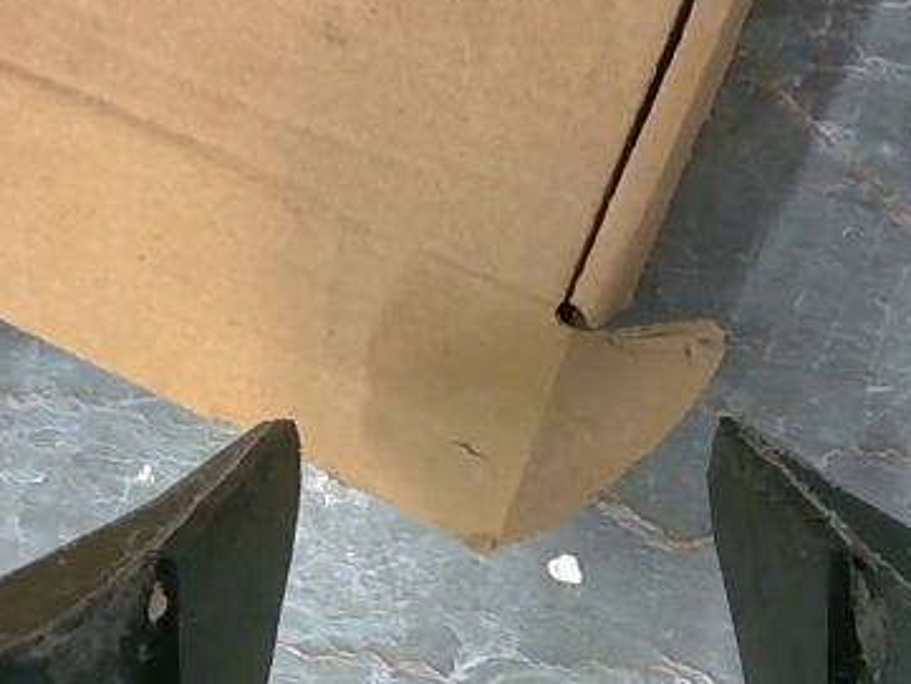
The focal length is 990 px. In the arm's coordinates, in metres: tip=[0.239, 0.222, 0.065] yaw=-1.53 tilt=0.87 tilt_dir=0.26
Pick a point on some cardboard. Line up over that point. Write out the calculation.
Cardboard: pixel (271, 59)
Where the gripper would land: (509, 442)
Offset right in the picture ≈ -0.036 m
Offset up in the picture ≈ 0.060 m
Picture right, in the arm's axes = (cos(yaw), sin(yaw)) = (cos(-1.53), sin(-1.53)) = (0.041, -0.999)
Picture up, in the arm's axes = (-sin(yaw), cos(yaw)) = (0.999, 0.041)
Move = offset right · picture right + offset up · picture up = -0.036 · (0.041, -0.999) + 0.060 · (0.999, 0.041) = (0.058, 0.038) m
New position = tip + move = (0.239, 0.222) + (0.058, 0.038) = (0.297, 0.260) m
Distance to move = √(0.058² + 0.038²) = 0.069 m
Lined up to begin with (within 0.02 m)? 0.069 ≥ 0.02, so no
